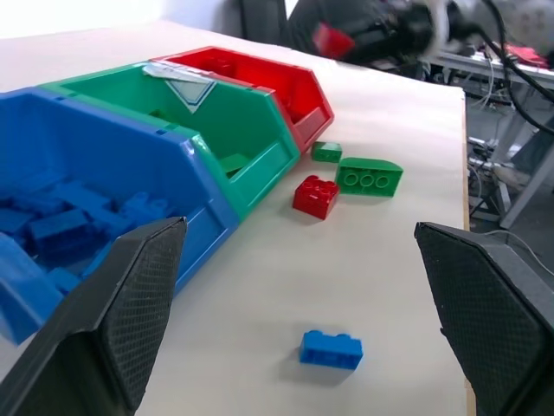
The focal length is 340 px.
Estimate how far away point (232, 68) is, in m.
0.43
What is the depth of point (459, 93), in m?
0.70
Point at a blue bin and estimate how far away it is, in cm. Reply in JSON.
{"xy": [47, 129], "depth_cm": 25.1}
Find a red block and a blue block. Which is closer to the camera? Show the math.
Red block: pixel (316, 195), depth: about 30.0 cm
Blue block: pixel (339, 351), depth: about 18.5 cm
Comparison: 18.5 < 30.0
Closer: blue block
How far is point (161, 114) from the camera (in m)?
0.35
